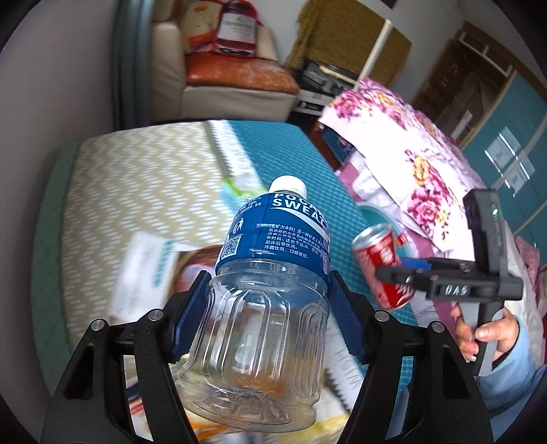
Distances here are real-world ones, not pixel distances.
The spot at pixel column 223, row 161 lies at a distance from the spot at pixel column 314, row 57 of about 162.9 cm.
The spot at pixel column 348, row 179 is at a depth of 78.9 cm.
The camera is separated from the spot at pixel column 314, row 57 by 130.5 cm.
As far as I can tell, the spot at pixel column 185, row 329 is 7.2 cm from the camera.
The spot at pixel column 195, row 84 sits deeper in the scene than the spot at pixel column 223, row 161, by 46.9 cm.
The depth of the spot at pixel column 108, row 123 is 70.1 cm.
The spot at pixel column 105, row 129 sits 67.6 cm from the camera.
